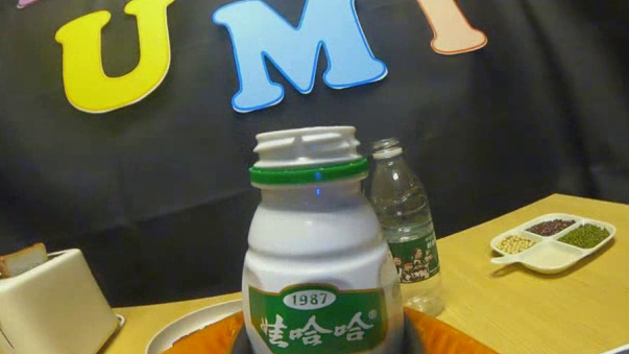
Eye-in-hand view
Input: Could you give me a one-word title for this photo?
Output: Bottles
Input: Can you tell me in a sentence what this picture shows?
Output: An open white bottle with a green label stands in front of the camera, with a clear bottle, a toaster and a divided dish on a wooden table behind it, against a dark backdrop with colourful letters.
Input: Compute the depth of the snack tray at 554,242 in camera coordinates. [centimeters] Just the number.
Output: 34.6
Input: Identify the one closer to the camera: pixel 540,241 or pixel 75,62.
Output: pixel 540,241
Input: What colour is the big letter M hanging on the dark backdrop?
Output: Light blue
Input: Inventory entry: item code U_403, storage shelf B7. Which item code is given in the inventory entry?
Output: The item code is U_403.
